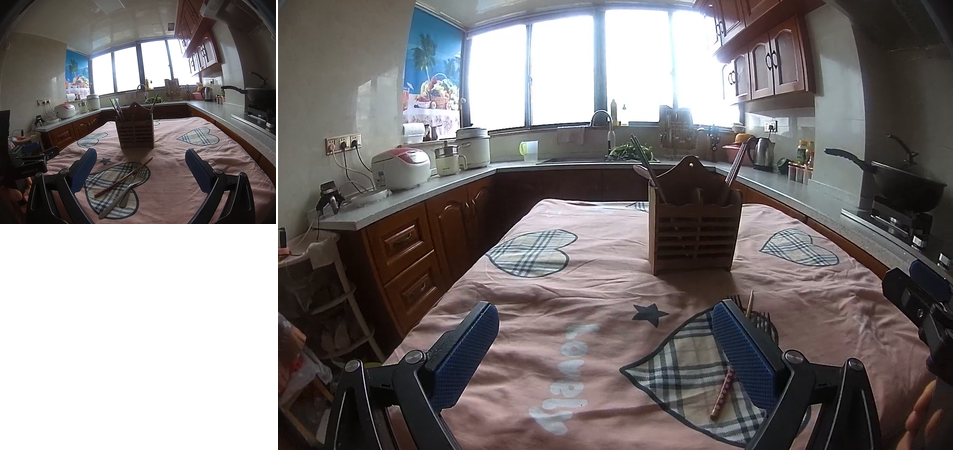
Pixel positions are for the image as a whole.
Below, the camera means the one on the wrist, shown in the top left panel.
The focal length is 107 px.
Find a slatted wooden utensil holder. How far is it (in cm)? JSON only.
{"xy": [136, 132], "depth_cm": 41.6}
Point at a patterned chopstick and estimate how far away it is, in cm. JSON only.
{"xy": [124, 177], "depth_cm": 25.3}
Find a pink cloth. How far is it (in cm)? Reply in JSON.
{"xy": [172, 189], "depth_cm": 19.6}
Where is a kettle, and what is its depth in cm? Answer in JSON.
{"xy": [207, 94], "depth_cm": 136.0}
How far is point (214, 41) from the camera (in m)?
0.692
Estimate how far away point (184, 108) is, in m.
1.481
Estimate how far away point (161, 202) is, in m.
0.165
